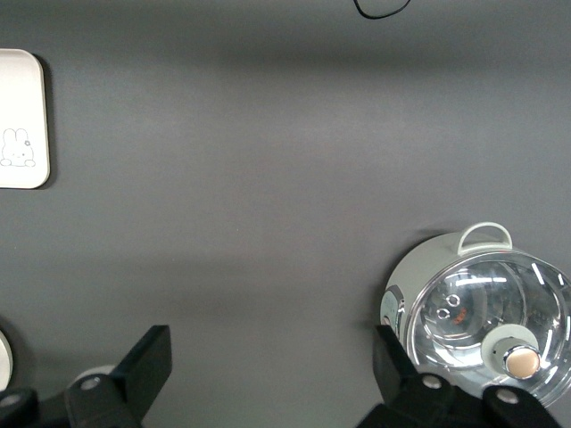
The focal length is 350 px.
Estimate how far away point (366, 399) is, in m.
0.610
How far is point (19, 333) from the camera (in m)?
0.623
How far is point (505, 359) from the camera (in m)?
0.411
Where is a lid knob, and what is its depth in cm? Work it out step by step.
Pixel: (521, 358)
Edge pixels: (506, 368), (539, 357)
Size in the image = sqrt((539 - 506)^2 + (368 - 357)^2) = 35 px
Physical size ≈ 4.0 cm
Depth = focal length * physical size / size in the image = 350 * 4.0 / 35 = 40.0 cm
